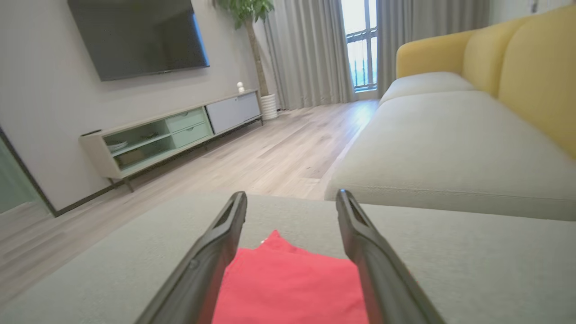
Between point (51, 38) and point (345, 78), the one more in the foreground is point (51, 38).
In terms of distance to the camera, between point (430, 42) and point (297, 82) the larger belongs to point (297, 82).
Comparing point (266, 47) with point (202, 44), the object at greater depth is point (266, 47).
